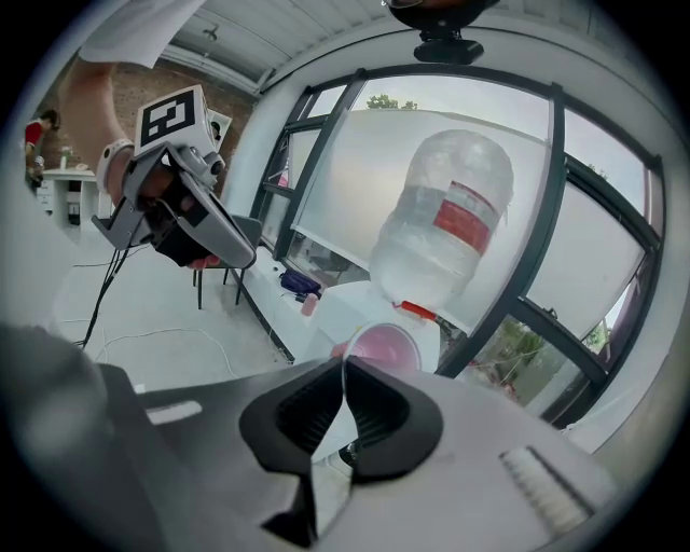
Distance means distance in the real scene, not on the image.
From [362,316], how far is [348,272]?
2.992 feet

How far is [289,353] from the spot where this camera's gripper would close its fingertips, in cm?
110.6

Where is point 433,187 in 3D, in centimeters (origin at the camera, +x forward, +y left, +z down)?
(27.4, -17.5, -17.5)

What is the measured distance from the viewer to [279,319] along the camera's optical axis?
107.3 centimetres

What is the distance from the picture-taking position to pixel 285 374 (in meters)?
0.077

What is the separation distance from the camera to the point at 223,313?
1.116m

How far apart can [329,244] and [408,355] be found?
118.5 cm

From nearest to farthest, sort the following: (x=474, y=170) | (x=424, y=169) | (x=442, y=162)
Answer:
(x=474, y=170) → (x=442, y=162) → (x=424, y=169)

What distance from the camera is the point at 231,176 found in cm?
184.0

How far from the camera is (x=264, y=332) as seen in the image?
3.809 ft

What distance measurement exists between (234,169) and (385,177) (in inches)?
84.37

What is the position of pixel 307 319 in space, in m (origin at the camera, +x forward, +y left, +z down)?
(0.969, 0.228, 0.269)

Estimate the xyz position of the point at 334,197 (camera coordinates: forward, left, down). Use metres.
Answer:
(1.217, 0.081, -0.622)

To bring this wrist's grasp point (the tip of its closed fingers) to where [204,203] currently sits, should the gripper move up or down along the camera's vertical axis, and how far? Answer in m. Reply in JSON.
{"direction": "up", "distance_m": 0.108}

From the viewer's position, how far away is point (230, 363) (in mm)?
807

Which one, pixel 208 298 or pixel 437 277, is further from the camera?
pixel 208 298

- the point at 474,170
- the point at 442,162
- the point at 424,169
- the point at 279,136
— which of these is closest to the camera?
the point at 474,170

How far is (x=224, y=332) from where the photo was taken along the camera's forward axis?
0.976m

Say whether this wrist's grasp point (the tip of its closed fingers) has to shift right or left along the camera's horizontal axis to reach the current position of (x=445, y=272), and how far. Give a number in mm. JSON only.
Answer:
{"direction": "right", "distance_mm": 201}

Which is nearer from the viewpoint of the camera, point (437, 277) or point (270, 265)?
point (437, 277)

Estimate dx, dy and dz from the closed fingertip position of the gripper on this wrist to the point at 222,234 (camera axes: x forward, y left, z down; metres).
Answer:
(0.009, 0.095, -0.088)

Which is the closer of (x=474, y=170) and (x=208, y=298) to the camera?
(x=474, y=170)

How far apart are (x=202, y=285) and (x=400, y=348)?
176.2cm

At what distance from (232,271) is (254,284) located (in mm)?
569

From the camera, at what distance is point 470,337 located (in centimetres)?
65.4

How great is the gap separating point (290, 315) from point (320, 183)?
3.643ft

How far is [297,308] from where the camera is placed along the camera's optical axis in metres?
1.019
